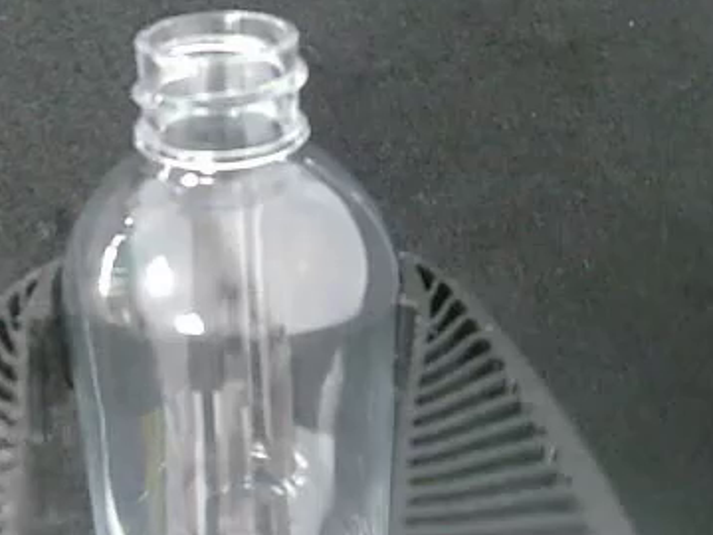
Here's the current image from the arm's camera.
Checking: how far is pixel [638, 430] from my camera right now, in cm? about 20.9 cm
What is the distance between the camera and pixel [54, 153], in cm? about 20.8 cm
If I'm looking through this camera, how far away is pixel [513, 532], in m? about 0.092 m
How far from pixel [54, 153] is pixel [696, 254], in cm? about 15.0 cm
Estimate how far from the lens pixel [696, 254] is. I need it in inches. about 8.4 in
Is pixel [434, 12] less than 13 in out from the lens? yes
